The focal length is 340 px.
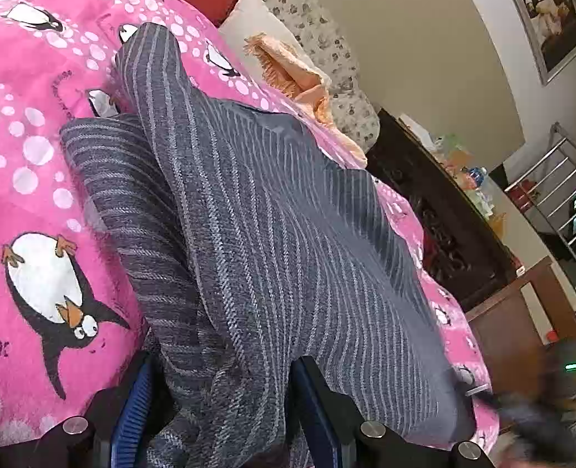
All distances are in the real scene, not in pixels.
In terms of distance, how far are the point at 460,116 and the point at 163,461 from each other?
2144 millimetres

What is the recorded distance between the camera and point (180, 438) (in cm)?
8.4

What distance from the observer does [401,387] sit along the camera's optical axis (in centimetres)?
18.8

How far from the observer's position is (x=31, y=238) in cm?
10.2

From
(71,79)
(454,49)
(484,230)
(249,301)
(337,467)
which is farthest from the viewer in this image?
(454,49)

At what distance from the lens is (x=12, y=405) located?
6.4 cm

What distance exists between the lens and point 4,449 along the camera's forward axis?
0.157 feet

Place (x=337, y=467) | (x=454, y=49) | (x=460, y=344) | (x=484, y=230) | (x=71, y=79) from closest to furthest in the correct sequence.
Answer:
(x=337, y=467) < (x=71, y=79) < (x=460, y=344) < (x=484, y=230) < (x=454, y=49)

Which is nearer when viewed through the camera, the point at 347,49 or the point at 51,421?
the point at 51,421

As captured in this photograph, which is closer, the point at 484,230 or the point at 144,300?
the point at 144,300

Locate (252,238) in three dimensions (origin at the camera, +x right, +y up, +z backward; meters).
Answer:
(-0.013, -0.002, -0.130)

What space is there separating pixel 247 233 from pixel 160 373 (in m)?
0.060

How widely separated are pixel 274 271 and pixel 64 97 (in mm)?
161

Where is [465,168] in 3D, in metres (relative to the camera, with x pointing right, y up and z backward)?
(0.933, 0.366, -1.608)

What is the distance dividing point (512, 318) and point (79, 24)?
3.622 ft

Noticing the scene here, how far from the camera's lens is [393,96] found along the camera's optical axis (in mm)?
1577

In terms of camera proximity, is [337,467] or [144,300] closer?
[337,467]

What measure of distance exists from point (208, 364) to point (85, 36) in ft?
0.901

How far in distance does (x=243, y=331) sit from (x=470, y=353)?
697 mm

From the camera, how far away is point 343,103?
3.979 feet

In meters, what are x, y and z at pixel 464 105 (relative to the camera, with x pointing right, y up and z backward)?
(1.044, 0.768, -1.714)

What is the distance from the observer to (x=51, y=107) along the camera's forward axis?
0.149 meters

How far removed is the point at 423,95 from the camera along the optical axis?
1607mm
